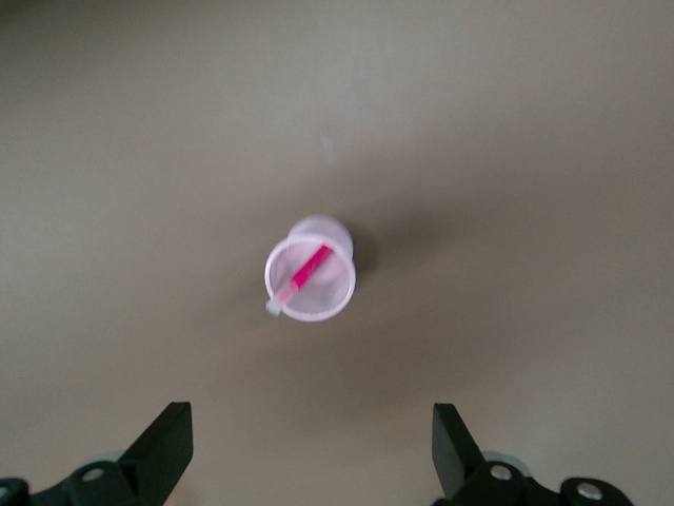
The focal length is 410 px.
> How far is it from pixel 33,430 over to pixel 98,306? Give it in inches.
The distance separating pixel 33,430 and pixel 98,306 is roughly 9.5 inches.
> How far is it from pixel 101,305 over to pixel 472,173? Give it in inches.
The distance separating pixel 101,305 and pixel 472,173 is roughly 19.2 inches.
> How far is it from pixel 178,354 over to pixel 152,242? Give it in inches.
The distance separating pixel 178,354 and pixel 152,242 is roughly 6.1 inches.
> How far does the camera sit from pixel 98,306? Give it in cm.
From the lens, pixel 98,306 is about 52.6 centimetres away.
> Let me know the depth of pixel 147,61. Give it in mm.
The distance between the lens and pixel 147,61 is 434 millimetres.
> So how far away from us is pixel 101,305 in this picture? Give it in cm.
In camera coordinates, pixel 101,305 has a depth of 52.6 centimetres.
